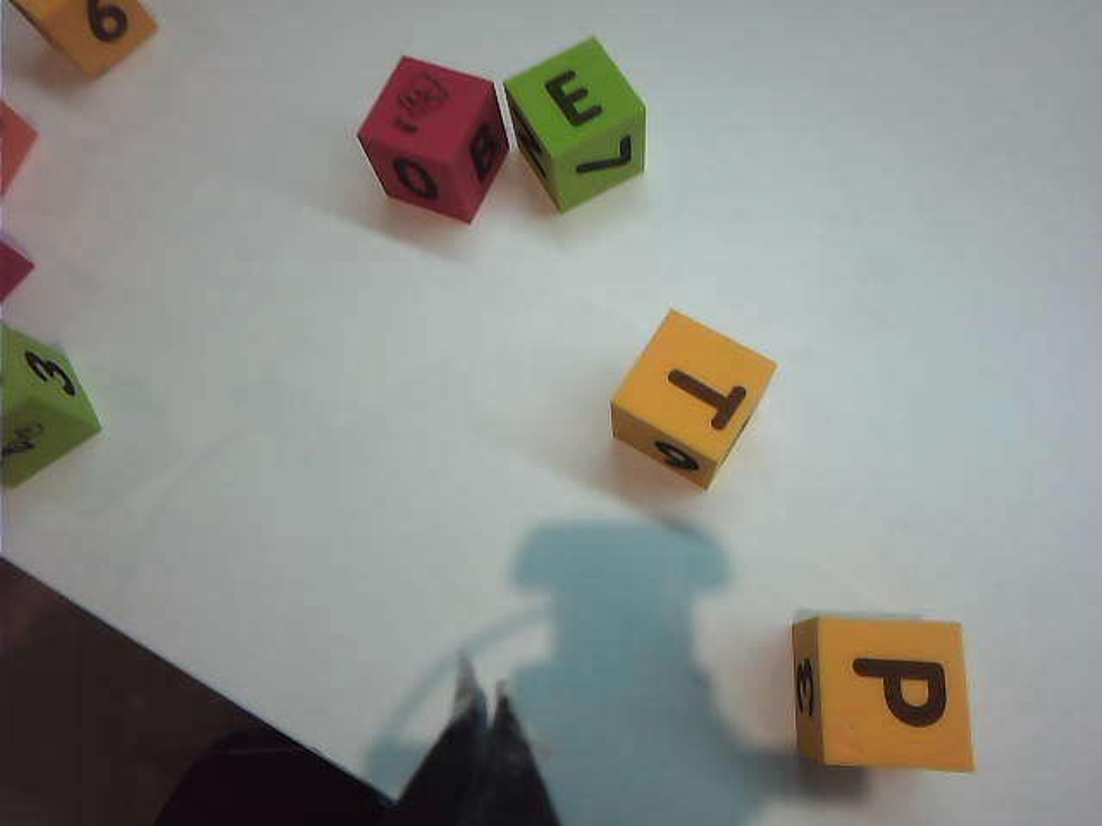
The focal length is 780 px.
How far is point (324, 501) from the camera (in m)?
0.37
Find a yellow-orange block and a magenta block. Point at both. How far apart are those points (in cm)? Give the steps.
Yellow-orange block: at (882, 684), depth: about 27.8 cm
Magenta block: at (434, 141), depth: about 37.1 cm
Gap across the image: about 28.3 cm
Depth gap = 37.1 - 27.8 = 9.3 cm
Straight-line distance = sqrt(gap across the image^2 + depth gap^2) = sqrt(28.3^2 + 9.3^2) = 29.8 cm
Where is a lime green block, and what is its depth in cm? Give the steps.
Location: (579, 116)
Edges: (548, 59), (611, 185)
Apparent size = sqrt((611 - 548)^2 + (185 - 59)^2) = 141 px
True size: about 6.7 cm
Depth = focal length * true size / apparent size = 780 * 6.7 / 141 = 37.1 cm
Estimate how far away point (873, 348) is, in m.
0.37
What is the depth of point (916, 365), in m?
0.37
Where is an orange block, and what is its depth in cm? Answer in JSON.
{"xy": [93, 33], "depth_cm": 44.7}
